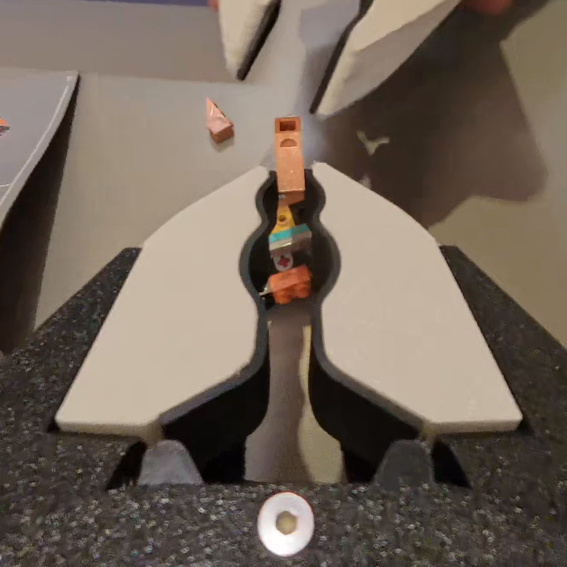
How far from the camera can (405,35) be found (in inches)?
4.64

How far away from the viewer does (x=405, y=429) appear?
2.69 inches

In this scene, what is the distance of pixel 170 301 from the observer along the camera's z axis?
85 millimetres

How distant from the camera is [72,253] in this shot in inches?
8.56

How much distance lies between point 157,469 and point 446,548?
0.034 m

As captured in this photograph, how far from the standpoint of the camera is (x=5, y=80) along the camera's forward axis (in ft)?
0.838

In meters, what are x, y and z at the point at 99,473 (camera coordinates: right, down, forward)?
(-0.023, 0.022, 0.063)

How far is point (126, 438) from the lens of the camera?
67 millimetres

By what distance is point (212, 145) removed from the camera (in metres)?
0.230

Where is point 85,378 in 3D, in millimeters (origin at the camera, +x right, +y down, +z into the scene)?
(-30, 13, 73)

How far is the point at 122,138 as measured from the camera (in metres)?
0.237

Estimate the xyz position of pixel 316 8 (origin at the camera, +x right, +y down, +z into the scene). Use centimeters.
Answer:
(1.9, -16.7, 25.5)

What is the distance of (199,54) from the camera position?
251 millimetres
